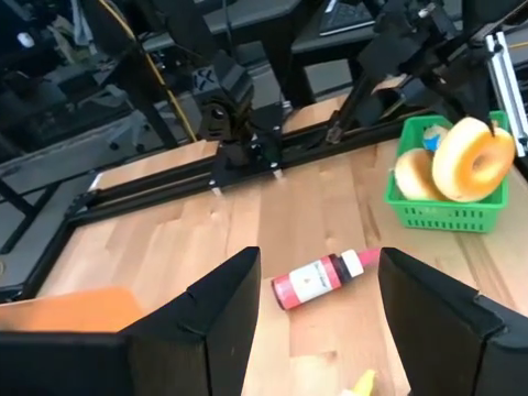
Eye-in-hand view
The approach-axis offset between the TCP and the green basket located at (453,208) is 24 centimetres.
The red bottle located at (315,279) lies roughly 27 centimetres from the fingertips.
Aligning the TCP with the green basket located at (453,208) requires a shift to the right.
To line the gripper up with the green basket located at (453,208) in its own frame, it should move 16 centimetres right and 7 centimetres down.
